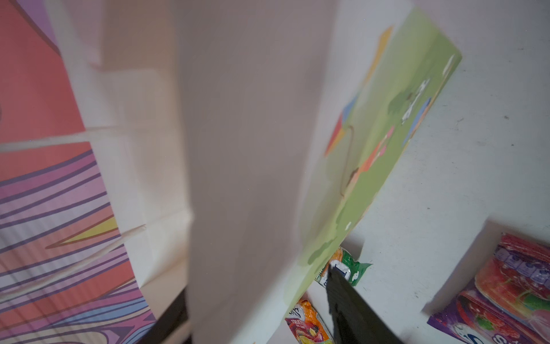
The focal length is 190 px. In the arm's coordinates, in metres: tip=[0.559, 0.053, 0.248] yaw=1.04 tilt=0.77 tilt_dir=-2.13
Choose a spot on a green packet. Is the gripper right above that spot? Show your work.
Green packet: at (352, 269)
Going straight down, the gripper lands at: (386, 153)
Offset right in the picture ≈ 0.004 m
Offset up in the picture ≈ -0.163 m
Picture right, in the arm's axes = (cos(yaw), sin(yaw)) = (cos(1.04), sin(1.04)) = (0.506, 0.862)
Picture up, in the arm's axes = (-sin(yaw), cos(yaw)) = (-0.862, 0.506)
Move = offset right × picture right + offset up × picture up = 0.004 × (0.506, 0.862) + (-0.163) × (-0.862, 0.506) = (0.143, -0.079) m
New position = tip + move = (0.559, 0.053) + (0.143, -0.079) = (0.702, -0.026) m
Distance to move = √(0.143² + (-0.079)²) = 0.163 m
Lined up (within 0.02 m)? 0.163 ≥ 0.02, so no
